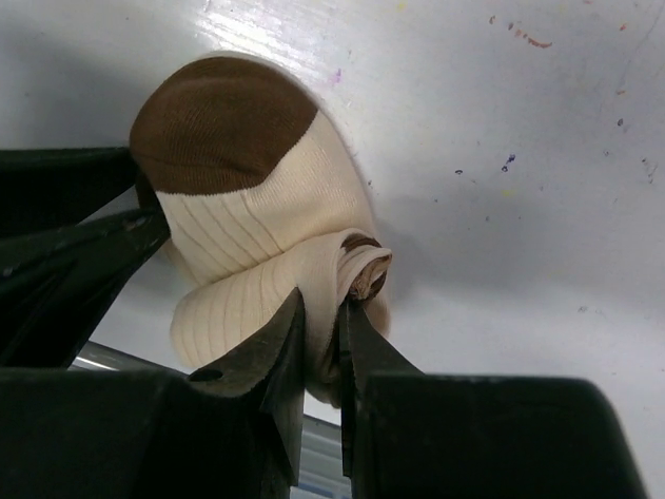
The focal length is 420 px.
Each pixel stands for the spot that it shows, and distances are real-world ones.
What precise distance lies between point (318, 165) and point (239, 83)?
3.4cm

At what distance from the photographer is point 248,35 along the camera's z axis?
126 mm

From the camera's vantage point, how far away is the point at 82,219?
155 millimetres

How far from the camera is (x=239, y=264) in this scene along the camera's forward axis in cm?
15.6

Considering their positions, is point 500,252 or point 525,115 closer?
point 525,115

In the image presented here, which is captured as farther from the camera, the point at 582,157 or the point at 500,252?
the point at 500,252

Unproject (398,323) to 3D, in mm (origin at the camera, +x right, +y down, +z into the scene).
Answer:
(30, 34, 188)

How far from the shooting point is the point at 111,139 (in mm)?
155

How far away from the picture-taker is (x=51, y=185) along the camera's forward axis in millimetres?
136

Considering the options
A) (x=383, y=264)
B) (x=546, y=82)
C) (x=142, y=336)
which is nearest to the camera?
(x=546, y=82)

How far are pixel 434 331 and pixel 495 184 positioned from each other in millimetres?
77

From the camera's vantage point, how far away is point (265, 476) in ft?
0.230

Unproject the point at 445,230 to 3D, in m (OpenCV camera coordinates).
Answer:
(0.042, -0.007, 0.155)

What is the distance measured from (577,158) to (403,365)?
3.83 inches

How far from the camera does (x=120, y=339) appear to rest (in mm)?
229

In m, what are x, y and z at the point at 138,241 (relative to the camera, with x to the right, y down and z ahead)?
(-0.065, -0.003, 0.139)

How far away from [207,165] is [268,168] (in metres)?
0.019

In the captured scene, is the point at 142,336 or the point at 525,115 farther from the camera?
the point at 142,336

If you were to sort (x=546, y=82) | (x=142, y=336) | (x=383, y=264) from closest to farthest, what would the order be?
(x=546, y=82), (x=383, y=264), (x=142, y=336)

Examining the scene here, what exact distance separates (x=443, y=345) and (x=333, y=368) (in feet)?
0.272

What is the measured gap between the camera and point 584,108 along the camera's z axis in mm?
122

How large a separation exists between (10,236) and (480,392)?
6.38 inches

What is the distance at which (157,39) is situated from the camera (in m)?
0.131
